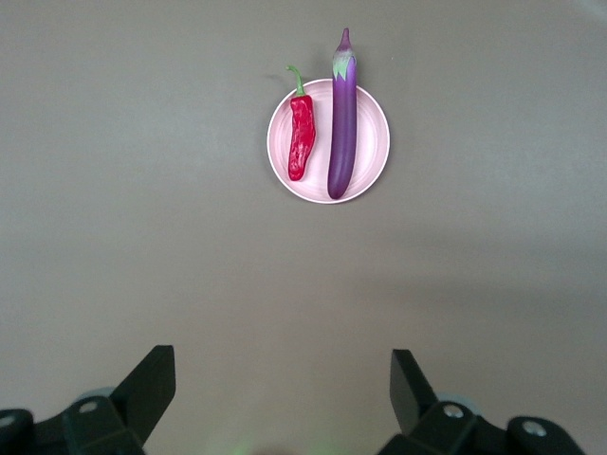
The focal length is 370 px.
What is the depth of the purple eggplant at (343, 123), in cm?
55.8
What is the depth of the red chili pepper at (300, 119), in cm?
57.8
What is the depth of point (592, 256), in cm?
61.9
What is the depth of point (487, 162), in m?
0.610
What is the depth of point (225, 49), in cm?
61.2
